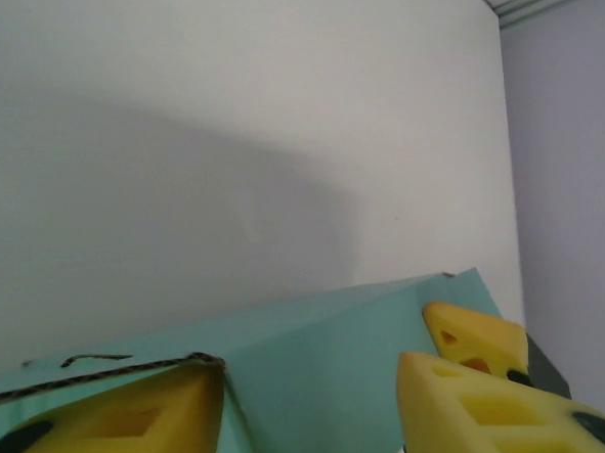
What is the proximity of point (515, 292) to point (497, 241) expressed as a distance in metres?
0.11

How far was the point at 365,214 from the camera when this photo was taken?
1.189 ft

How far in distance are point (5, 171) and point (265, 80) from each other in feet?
0.56

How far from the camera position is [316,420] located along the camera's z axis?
0.325ft

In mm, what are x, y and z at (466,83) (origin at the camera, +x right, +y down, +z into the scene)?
(234, -205, 575)

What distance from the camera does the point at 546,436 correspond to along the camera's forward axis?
0.190ft

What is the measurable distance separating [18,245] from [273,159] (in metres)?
0.16

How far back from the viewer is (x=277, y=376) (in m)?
0.10

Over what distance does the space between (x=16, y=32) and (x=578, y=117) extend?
2.422 ft

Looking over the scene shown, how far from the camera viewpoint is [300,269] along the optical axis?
294 mm

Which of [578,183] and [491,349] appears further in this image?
[578,183]

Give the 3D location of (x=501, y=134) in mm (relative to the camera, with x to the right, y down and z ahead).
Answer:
(336, -156, 681)

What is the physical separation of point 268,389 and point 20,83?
0.564 ft

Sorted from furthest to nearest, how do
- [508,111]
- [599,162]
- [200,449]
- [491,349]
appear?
[508,111]
[599,162]
[491,349]
[200,449]

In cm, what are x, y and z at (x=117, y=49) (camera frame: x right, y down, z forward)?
(-9.6, -9.1, 20.4)

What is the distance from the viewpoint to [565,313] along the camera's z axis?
0.64 metres

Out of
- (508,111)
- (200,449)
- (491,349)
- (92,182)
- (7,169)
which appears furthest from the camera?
(508,111)

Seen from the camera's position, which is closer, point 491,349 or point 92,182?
point 491,349

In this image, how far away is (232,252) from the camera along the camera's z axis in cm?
25.0

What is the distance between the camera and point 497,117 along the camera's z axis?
673 mm

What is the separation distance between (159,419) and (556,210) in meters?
0.74

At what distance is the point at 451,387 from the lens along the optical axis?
0.07m
